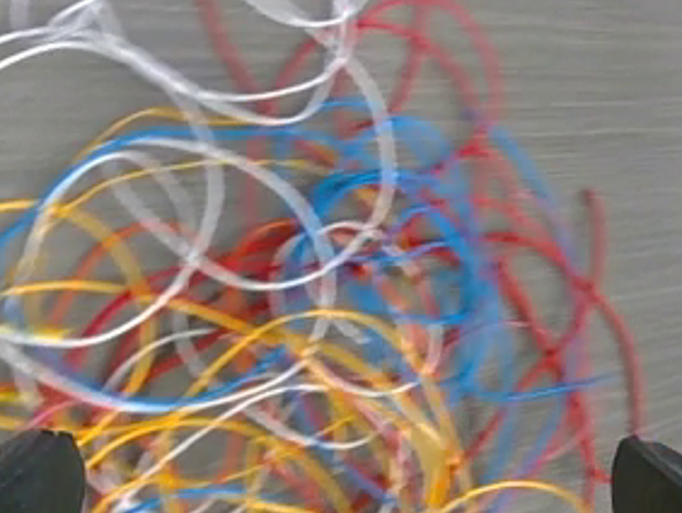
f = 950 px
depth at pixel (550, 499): 43.9 cm
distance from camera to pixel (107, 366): 32.9 cm
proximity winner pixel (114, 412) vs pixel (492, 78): pixel (114, 412)
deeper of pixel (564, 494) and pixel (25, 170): pixel (564, 494)
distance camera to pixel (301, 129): 38.4 cm
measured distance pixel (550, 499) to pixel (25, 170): 27.5 cm
